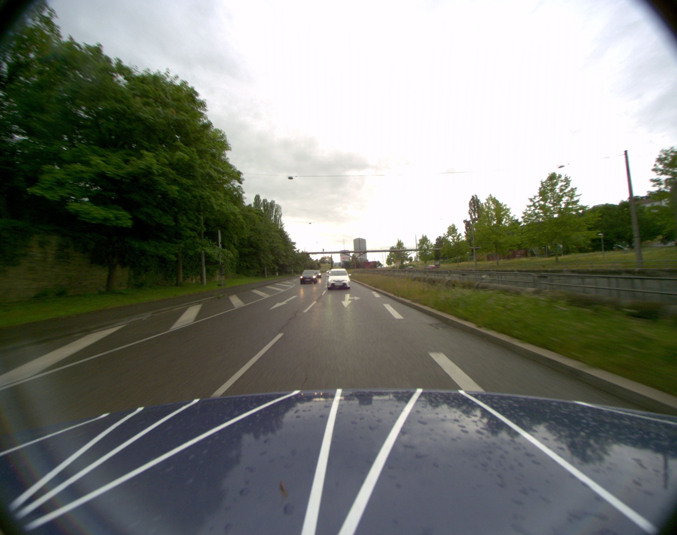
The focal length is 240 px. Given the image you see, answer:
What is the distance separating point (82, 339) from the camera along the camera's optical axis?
6.36 m

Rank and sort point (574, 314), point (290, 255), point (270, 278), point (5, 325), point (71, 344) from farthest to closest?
point (290, 255) > point (270, 278) > point (5, 325) > point (71, 344) > point (574, 314)

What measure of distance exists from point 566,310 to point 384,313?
4.95 metres

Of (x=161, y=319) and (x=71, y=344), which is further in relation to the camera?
(x=161, y=319)

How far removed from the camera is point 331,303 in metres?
11.4

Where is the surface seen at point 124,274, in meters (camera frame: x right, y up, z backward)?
(-14.88, -0.34, -16.40)

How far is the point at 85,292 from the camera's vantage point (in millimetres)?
13794

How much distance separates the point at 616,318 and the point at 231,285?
25.9 meters

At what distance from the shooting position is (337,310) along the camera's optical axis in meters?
9.59

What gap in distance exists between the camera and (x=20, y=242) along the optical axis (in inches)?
423

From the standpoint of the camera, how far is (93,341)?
632cm

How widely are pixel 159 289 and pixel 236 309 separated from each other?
11325mm

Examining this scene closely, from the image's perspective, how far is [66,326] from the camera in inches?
294

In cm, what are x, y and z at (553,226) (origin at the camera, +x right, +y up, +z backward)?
(2867, 591, -3189)

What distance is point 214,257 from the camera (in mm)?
19416

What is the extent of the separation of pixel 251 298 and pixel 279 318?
6893mm

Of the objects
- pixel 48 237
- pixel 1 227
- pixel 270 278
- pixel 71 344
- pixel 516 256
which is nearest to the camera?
pixel 71 344

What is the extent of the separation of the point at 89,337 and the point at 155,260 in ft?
50.8

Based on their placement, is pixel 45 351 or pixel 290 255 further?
pixel 290 255

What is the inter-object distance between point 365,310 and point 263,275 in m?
39.0

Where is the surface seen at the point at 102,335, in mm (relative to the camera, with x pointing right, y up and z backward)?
(-6875, -1892, -6883)

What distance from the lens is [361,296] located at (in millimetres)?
14565

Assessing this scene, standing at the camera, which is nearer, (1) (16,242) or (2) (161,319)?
(2) (161,319)
